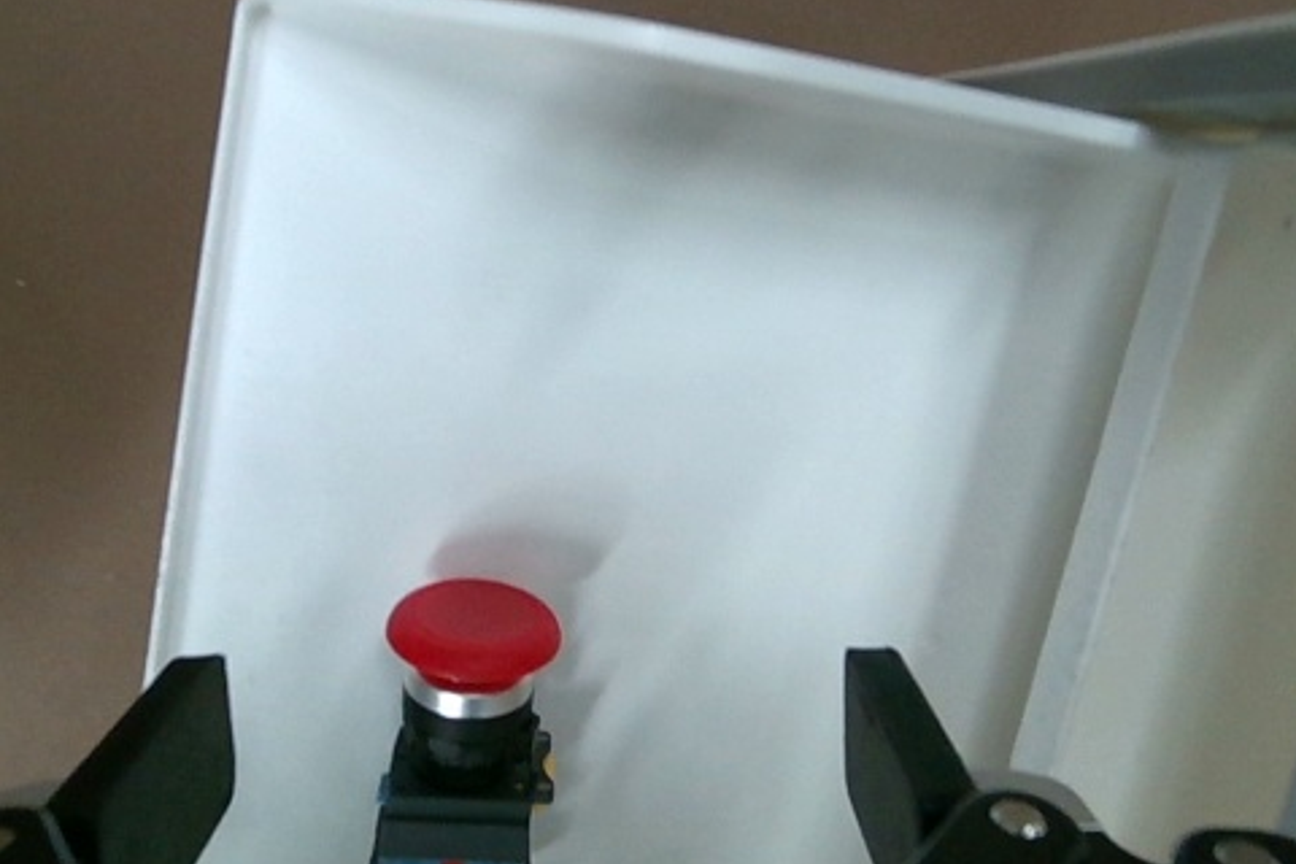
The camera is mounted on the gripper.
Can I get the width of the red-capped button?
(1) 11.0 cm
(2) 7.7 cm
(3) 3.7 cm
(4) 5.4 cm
3
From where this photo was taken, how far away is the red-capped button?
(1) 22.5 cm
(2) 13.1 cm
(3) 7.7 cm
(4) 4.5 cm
1
